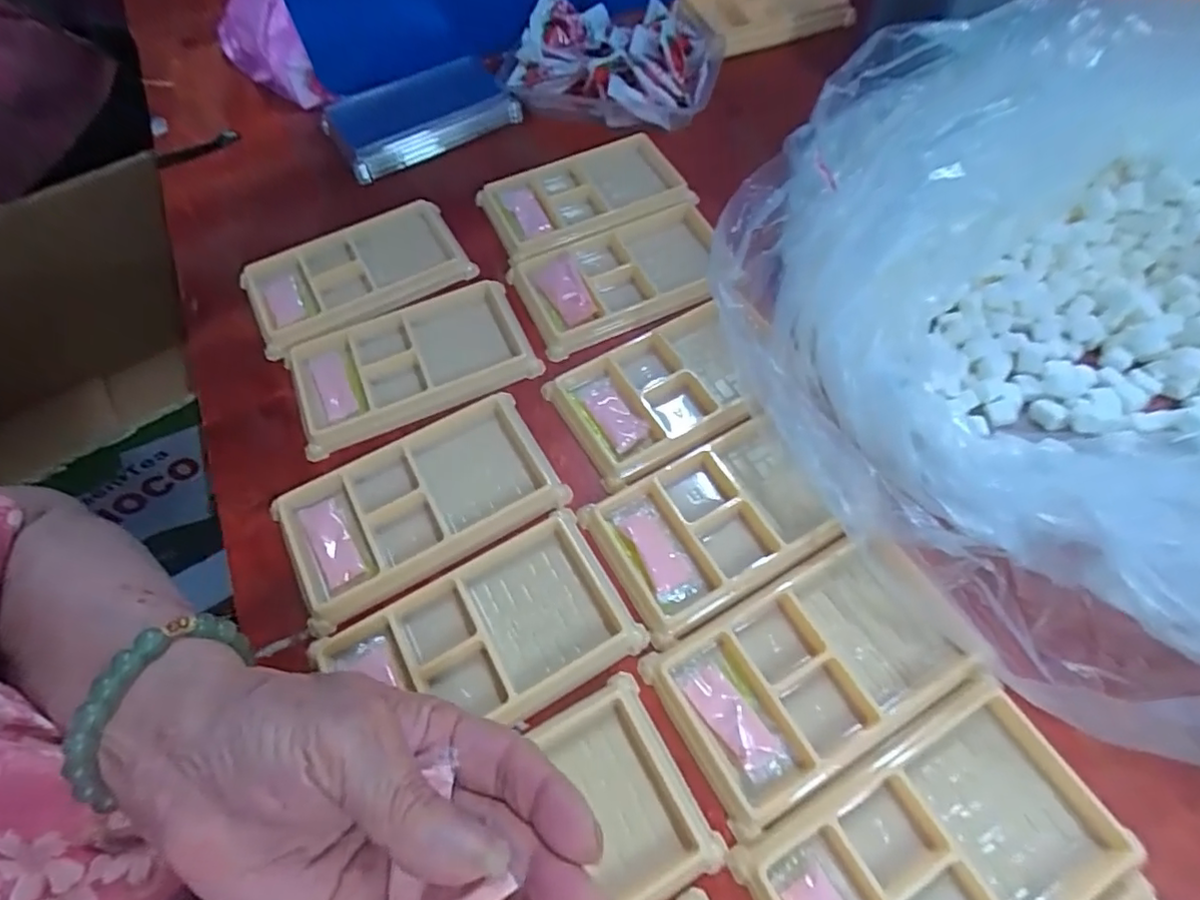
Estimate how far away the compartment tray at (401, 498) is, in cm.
31.9
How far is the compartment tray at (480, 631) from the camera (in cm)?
28.4
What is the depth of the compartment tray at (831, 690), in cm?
27.3
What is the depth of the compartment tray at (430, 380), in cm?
36.4
